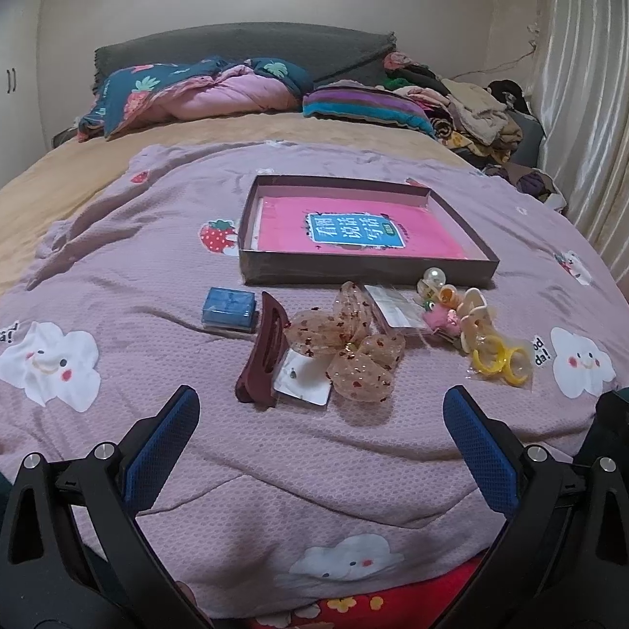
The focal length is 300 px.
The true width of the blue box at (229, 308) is 4.4 centimeters.
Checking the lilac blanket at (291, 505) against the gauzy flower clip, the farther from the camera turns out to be the gauzy flower clip.
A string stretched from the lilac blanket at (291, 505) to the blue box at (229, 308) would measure 15.9 centimeters.
